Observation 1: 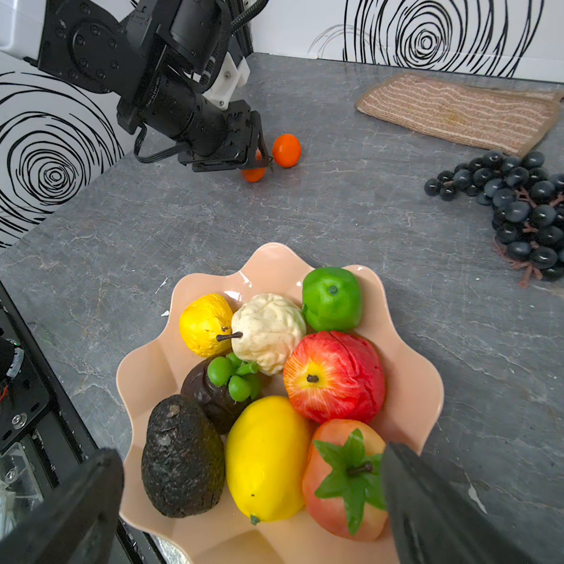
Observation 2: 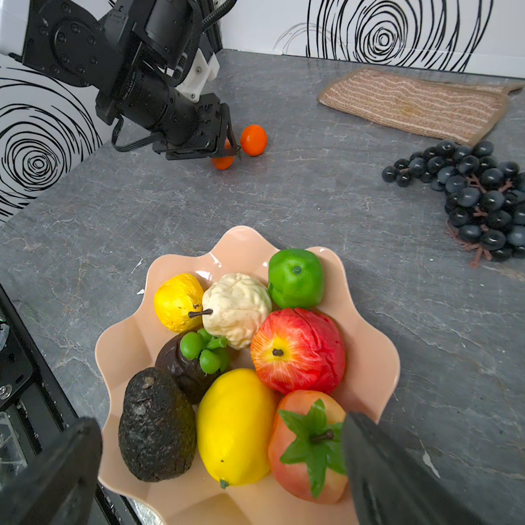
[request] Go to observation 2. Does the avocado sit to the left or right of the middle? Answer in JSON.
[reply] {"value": "left"}
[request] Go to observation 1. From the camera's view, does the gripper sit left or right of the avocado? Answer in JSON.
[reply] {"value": "right"}
